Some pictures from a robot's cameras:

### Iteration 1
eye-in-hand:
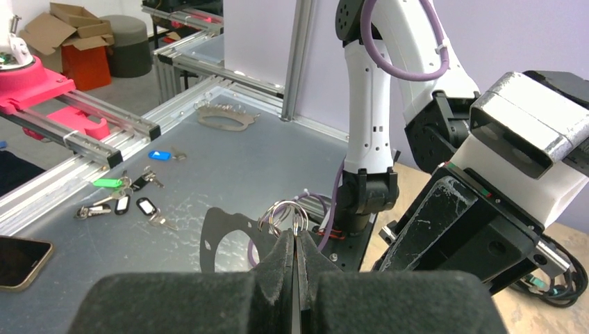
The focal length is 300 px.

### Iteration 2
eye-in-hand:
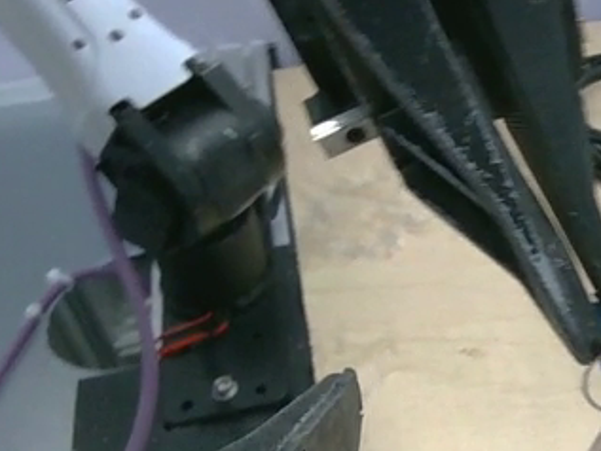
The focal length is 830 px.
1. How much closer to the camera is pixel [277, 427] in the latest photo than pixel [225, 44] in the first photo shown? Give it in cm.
90 cm
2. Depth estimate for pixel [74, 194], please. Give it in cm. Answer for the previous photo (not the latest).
54 cm
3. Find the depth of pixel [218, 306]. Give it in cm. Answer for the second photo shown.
52 cm
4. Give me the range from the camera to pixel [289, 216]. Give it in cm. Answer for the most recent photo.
60 cm
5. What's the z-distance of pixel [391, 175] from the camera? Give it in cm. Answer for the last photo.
62 cm
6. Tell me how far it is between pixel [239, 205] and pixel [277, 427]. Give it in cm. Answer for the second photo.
35 cm
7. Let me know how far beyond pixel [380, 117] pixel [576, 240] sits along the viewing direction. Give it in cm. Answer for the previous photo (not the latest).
19 cm
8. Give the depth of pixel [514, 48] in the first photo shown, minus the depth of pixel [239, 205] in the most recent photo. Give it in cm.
9 cm
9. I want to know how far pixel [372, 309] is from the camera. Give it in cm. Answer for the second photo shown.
52 cm
